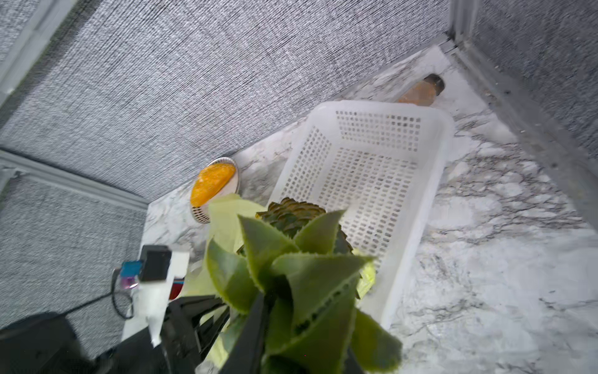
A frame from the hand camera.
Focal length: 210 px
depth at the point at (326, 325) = 6.2 centimetres
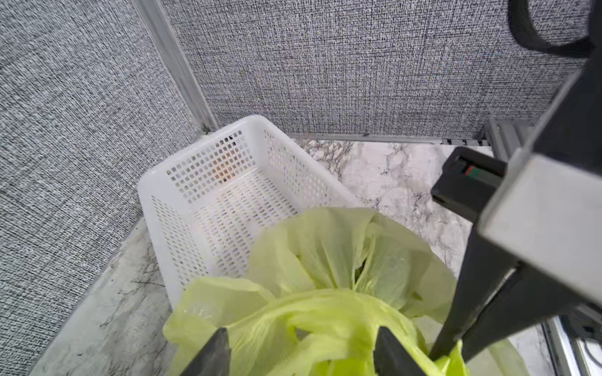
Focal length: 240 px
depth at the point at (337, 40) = 49.8 centimetres
